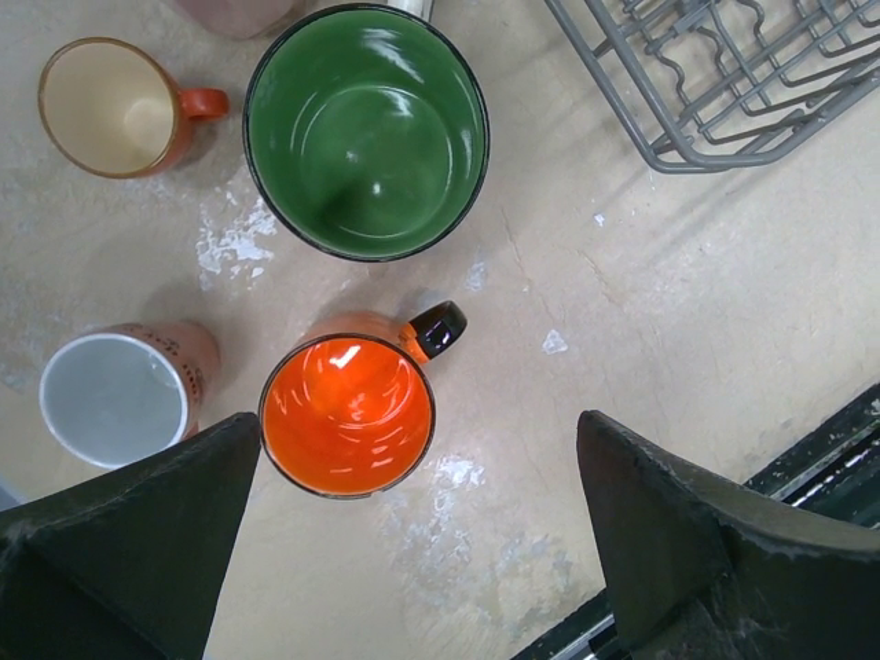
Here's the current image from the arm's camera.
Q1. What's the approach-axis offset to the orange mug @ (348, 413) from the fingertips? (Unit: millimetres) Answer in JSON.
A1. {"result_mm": 119}

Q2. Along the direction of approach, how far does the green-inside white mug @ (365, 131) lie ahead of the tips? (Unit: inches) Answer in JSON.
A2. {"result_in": 8.6}

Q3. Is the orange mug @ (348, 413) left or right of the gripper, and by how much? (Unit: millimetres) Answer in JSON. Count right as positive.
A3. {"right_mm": -56}

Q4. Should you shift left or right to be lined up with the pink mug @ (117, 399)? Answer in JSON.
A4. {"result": "left"}

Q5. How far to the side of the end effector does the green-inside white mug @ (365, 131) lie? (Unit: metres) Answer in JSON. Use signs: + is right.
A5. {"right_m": -0.038}

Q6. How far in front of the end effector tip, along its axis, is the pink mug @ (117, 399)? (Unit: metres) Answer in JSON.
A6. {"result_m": 0.087}

